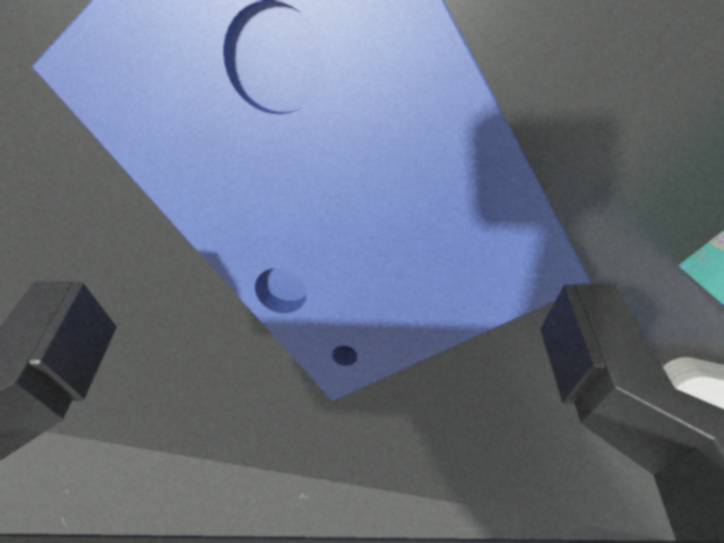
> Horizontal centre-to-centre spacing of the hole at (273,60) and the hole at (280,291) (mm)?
71
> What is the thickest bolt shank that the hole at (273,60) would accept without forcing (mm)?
27
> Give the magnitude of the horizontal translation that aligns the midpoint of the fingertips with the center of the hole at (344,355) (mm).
46
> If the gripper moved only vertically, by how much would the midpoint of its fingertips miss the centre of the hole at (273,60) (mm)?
54
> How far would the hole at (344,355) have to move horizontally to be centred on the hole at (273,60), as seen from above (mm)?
98
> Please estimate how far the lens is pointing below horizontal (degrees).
61
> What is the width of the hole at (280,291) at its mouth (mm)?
18
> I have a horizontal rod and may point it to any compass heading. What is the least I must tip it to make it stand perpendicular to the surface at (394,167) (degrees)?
90
